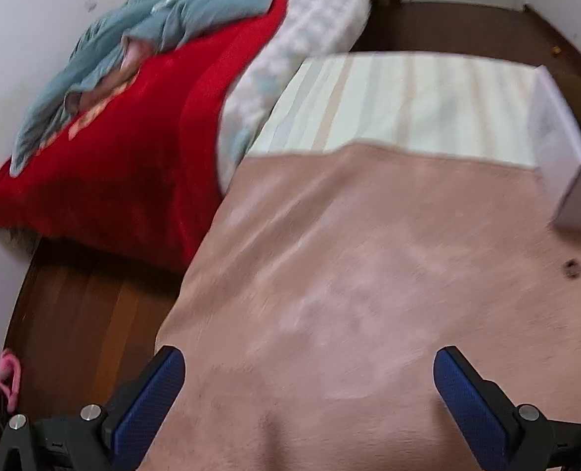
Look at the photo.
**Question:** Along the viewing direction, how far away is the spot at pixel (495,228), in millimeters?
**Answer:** 182 mm

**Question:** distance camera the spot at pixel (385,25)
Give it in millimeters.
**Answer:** 1388 mm

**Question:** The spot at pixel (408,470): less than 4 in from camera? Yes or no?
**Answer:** no

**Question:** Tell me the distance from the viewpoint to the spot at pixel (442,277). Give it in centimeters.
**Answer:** 17.9 cm

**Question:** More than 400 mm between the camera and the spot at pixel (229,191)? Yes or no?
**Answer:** no

